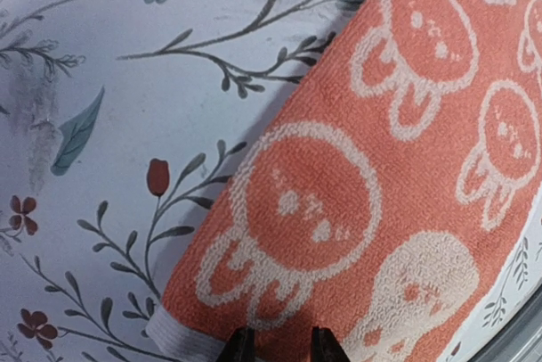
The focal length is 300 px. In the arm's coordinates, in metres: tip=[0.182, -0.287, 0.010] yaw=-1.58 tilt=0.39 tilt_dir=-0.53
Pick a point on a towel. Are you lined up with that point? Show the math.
Towel: at (368, 221)
Spot straight below the gripper: (282, 337)
Error right in the image ≈ 0.030 m
Error up in the image ≈ 0.039 m
Image right, in the arm's axes = (cos(yaw), sin(yaw)) = (cos(-1.58), sin(-1.58)) = (-0.009, -1.000)
Image up, in the arm's axes = (-sin(yaw), cos(yaw)) = (1.000, -0.009)
Move = error right · image right + error up · image up = 0.030 · (-0.009, -1.000) + 0.039 · (1.000, -0.009) = (0.039, -0.030) m
New position = tip + move = (0.182, -0.287) + (0.039, -0.030) = (0.221, -0.317) m
Length of the move = √(0.039² + (-0.030)²) = 0.049 m
Lined up (within 0.02 m)? 0.049 ≥ 0.02, so no
